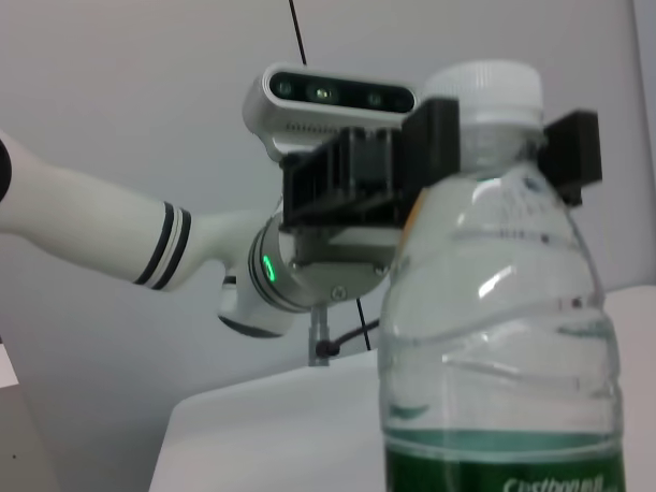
Quick sanity check: the spot at pixel column 554, row 60 more than 1700 mm out from the camera? Answer yes or no.

No.

Measure how far the spot at pixel column 17, row 423 and the spot at pixel column 251, row 469 are from each other. Answer in mm.

Roughly 1030 mm.

how far behind the spot at pixel column 251, row 469, depth-wise, is the spot at pixel column 17, row 423 in mm?

Roughly 822 mm.

Tell me how far into the scene the spot at pixel column 639, row 23 sits, measured from the camera. Answer in mm.

Roughly 704 mm.

Please give distance of the spot at pixel column 554, row 60 from the spot at pixel column 419, row 27. Answer in mm.

Roughly 155 mm.

Estimate the true distance between the spot at pixel column 639, row 23 and the spot at pixel column 633, row 55. Answer in mm.

Roughly 34 mm.

